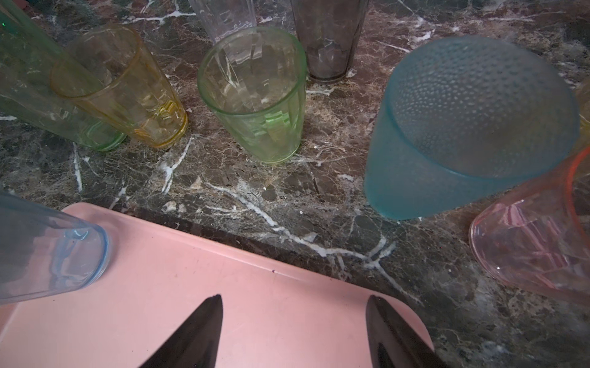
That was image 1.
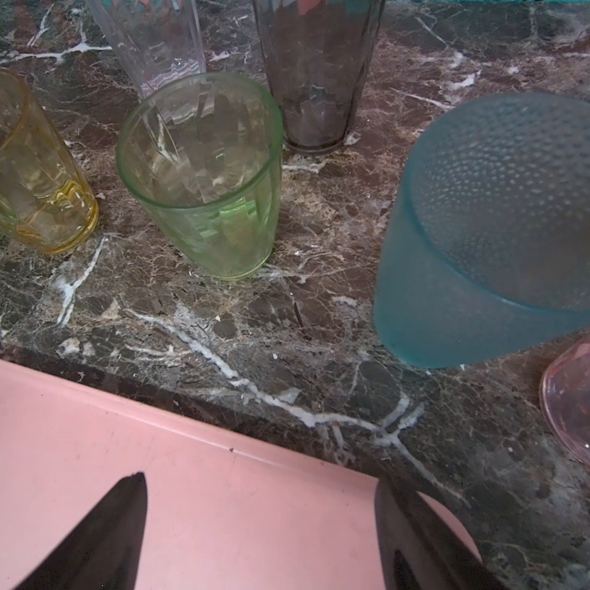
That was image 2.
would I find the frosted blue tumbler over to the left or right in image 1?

Right

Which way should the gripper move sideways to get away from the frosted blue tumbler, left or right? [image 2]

Left

